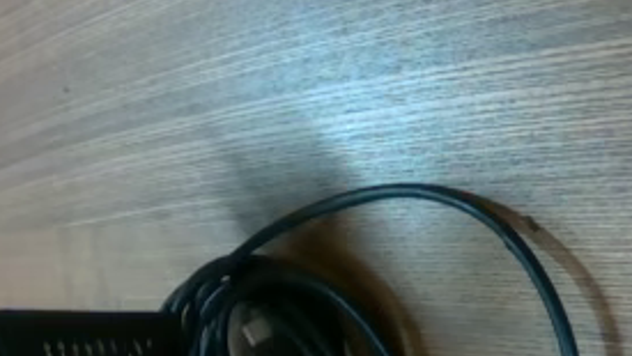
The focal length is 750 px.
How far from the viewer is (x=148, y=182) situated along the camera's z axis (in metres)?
0.404

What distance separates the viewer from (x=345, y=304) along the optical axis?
30.0 cm

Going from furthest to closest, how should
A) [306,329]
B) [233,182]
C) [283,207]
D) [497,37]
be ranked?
[233,182] → [283,207] → [306,329] → [497,37]

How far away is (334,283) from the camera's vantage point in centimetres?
30.6

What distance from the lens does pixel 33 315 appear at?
0.907 feet

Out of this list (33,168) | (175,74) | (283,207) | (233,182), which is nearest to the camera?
(283,207)

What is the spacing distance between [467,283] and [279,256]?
0.099 m

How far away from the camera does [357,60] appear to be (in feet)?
0.998

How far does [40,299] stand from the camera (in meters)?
0.486

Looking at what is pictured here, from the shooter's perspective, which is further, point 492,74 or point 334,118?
point 334,118

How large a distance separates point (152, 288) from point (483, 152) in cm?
21.3

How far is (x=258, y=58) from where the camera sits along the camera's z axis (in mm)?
343

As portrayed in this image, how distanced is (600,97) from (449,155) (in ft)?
0.204

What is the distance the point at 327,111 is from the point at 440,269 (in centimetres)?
8.3

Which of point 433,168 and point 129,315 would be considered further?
point 129,315

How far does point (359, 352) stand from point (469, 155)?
98 mm

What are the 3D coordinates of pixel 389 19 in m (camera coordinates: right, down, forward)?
(0.030, -0.062, 0.292)

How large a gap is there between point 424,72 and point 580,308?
0.105 metres

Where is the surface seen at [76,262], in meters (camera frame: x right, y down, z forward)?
(-0.137, 0.050, 0.455)

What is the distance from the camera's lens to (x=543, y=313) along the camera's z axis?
0.832ft

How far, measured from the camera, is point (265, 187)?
0.345 metres

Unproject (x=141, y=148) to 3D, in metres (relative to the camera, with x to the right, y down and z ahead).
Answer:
(-0.089, -0.015, 0.405)

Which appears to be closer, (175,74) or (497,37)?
(497,37)
